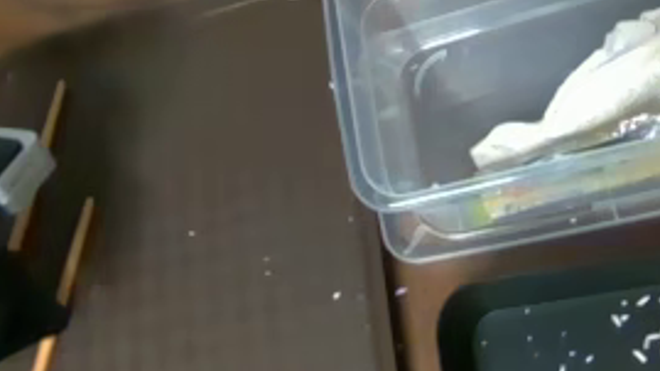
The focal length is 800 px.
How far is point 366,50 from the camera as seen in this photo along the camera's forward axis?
15.61 inches

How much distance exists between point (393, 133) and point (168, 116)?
17.9 centimetres

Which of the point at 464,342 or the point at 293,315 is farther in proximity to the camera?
the point at 293,315

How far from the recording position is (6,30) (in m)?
0.596

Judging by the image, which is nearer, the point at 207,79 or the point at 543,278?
the point at 543,278

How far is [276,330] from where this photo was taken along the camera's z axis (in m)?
0.453

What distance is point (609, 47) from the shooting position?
15.46 inches

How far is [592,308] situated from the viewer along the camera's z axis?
1.305ft

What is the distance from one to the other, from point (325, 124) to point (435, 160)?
0.239ft

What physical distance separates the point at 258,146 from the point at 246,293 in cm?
8.8

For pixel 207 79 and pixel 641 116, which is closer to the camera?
pixel 641 116

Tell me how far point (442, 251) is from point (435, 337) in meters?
0.044

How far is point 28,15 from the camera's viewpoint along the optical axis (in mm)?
592

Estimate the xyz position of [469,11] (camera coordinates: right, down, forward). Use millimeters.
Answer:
(79, -98, 441)

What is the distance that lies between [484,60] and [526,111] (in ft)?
0.133

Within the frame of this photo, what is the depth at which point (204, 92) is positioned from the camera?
1.681 feet

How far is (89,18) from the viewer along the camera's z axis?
56.9 cm

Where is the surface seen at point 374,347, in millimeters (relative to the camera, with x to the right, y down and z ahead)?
(23, 84, 430)

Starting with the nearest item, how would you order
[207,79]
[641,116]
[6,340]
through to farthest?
[641,116] < [6,340] < [207,79]

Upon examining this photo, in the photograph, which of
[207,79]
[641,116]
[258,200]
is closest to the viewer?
[641,116]

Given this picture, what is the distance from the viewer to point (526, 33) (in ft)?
1.461

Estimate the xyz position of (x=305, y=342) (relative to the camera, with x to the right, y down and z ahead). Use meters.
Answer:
(-0.013, 0.084, 0.444)

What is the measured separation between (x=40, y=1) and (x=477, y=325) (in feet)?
1.320
